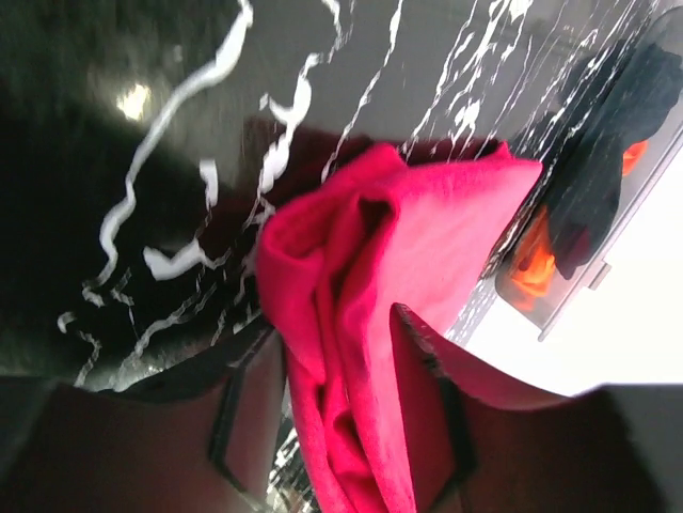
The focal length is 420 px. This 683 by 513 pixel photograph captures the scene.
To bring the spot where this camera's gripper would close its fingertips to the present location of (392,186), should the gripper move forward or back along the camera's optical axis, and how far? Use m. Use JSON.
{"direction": "back", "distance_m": 0.018}

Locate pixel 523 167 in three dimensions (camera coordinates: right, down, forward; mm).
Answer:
(103, -53, 236)

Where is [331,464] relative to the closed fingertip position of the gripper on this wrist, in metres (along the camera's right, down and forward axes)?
(-0.002, 0.056, 0.003)

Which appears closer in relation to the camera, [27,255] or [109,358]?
[27,255]

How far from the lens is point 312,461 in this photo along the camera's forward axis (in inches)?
5.87

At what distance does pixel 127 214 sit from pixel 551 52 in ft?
0.823

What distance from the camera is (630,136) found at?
47.7 cm

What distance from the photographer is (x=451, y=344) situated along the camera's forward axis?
0.104 metres

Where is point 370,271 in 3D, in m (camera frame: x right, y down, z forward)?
(0.009, 0.004, 0.130)

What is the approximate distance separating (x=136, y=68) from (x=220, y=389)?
0.057 m

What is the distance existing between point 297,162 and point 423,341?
5.9 centimetres

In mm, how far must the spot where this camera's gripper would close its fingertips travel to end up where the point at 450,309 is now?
141

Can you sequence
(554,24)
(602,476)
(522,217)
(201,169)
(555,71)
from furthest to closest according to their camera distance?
(522,217) > (555,71) > (554,24) > (201,169) > (602,476)

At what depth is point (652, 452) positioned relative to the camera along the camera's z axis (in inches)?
1.23

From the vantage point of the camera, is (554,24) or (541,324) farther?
(541,324)

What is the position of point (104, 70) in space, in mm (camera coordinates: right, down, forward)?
(-38, -30, 66)

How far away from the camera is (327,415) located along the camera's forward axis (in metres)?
0.140

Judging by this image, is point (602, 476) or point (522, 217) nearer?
point (602, 476)

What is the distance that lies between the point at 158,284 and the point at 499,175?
0.584 ft

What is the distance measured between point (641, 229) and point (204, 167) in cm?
80.1

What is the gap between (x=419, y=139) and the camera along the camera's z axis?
0.546 ft

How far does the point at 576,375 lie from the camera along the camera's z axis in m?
0.728

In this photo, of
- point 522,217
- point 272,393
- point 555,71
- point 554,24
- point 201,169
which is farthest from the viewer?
point 522,217

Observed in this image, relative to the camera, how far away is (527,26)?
19.0cm

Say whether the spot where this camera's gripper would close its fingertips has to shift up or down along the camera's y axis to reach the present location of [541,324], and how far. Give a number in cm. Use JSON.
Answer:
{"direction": "down", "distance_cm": 6.0}

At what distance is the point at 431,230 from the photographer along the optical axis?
169mm

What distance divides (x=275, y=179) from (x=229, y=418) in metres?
0.062
